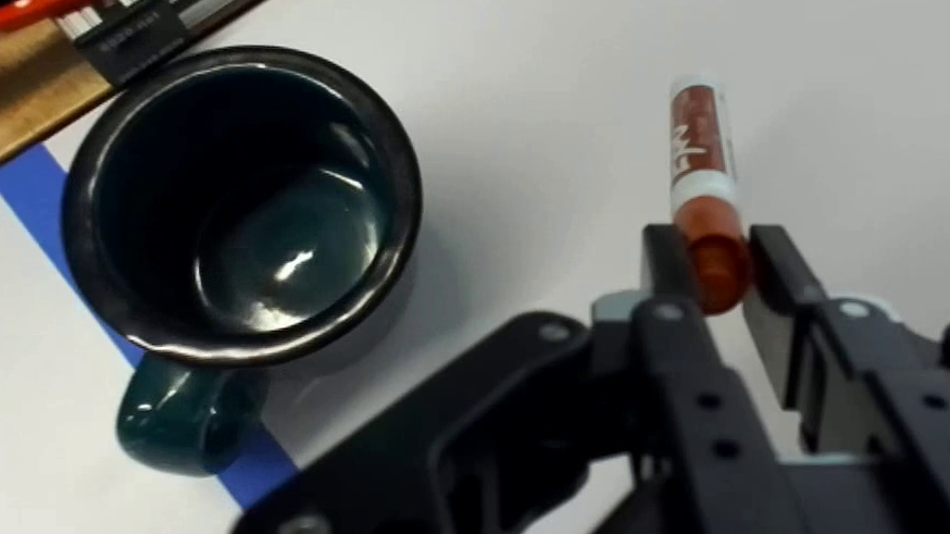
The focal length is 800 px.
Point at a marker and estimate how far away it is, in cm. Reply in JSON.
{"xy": [708, 223], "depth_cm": 16.5}
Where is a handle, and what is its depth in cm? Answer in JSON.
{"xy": [191, 408], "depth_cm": 23.4}
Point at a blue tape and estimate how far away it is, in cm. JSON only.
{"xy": [26, 179], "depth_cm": 31.8}
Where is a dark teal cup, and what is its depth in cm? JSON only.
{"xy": [244, 185], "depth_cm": 29.6}
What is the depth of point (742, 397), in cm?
9.8
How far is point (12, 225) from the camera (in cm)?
31.2
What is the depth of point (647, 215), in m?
0.353
